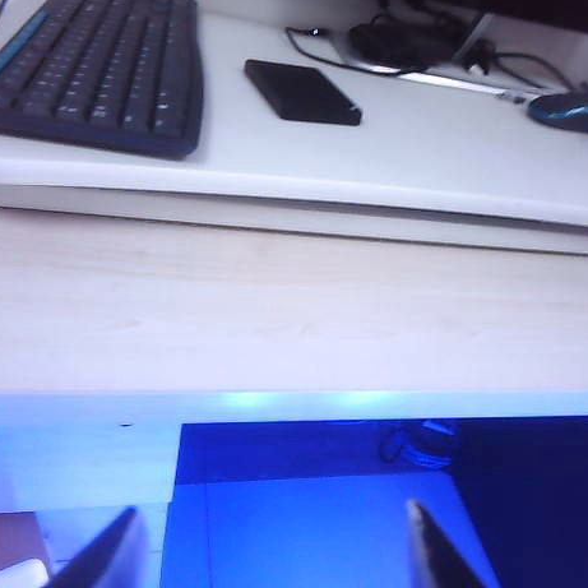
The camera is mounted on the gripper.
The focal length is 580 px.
For the keyboard at 89,65, what's the left/right correction for the gripper? (in centimetres) Answer in JSON. Count left as positive.
Answer: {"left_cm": 17.2}
Would a 20 cm advance of the TCP along its approach vector fall short of the keyboard at 89,65? Answer in JSON.
Answer: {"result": true}
